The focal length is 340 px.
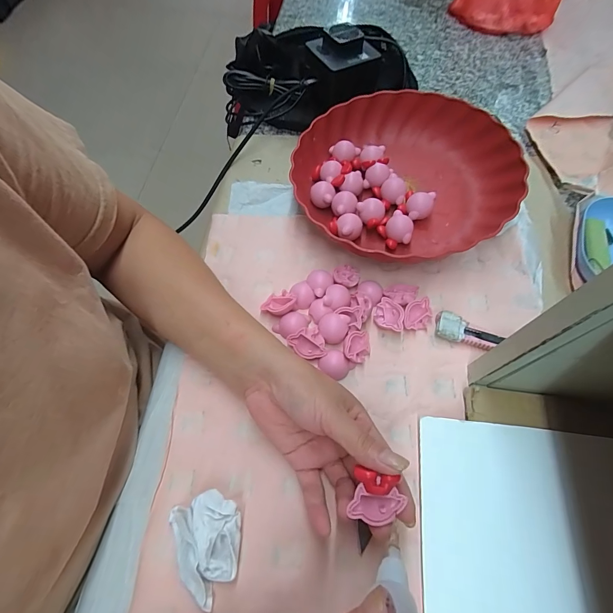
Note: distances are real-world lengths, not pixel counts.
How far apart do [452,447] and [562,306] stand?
6.16 inches

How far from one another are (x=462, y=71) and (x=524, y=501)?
2.166ft

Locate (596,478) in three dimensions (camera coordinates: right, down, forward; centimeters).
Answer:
(23.2, 13.8, 27.5)

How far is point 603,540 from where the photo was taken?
269 mm

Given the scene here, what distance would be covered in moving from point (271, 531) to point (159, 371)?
0.542 feet

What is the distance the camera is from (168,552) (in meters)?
0.254

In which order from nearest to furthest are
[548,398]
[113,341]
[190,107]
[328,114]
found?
[113,341] < [548,398] < [328,114] < [190,107]

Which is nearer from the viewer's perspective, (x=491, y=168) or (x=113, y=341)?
(x=113, y=341)

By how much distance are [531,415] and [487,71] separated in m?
0.601

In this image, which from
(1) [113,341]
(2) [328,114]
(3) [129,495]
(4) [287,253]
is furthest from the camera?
(2) [328,114]

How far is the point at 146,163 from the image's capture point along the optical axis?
695 mm

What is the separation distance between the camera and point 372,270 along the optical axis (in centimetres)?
37.6

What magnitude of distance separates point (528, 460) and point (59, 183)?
416 millimetres

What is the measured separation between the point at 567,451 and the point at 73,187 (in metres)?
0.433

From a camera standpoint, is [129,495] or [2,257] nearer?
[2,257]

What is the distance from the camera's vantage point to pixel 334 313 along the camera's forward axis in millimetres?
332

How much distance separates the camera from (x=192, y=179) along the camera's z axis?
69.3cm

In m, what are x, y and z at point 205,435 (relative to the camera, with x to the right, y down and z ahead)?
(-0.087, 0.110, 0.294)

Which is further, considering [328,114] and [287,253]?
[328,114]

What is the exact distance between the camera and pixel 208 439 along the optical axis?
11.52 inches

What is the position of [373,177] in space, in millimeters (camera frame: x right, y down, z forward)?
(81, -156, 414)

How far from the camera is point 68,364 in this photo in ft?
0.687

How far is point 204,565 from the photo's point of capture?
0.774ft
